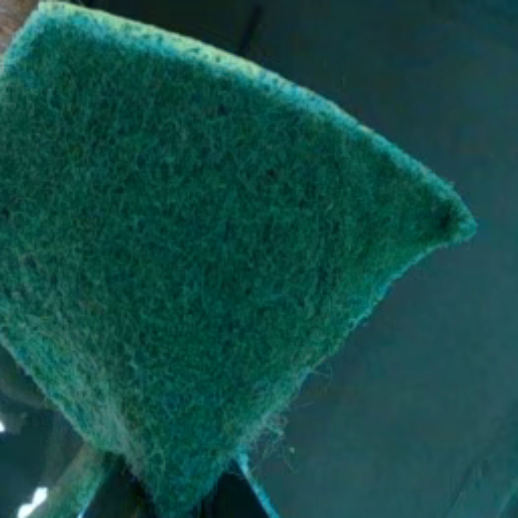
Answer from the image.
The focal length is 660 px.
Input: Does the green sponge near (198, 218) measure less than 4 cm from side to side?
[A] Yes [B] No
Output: [B]
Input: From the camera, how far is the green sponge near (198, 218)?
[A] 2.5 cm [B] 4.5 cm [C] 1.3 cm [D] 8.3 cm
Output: [D]
